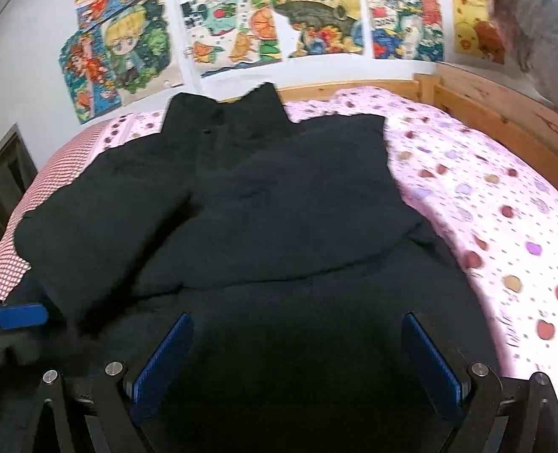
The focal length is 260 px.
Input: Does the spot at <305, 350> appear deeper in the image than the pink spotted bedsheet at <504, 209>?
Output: No.
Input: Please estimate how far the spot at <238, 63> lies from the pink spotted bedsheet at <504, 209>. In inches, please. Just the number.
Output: 29.9
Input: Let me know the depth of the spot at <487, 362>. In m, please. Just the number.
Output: 0.096
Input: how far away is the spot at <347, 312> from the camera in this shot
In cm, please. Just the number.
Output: 14.8
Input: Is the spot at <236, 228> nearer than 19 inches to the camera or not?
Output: Yes.
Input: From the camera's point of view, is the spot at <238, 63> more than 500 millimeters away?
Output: Yes.
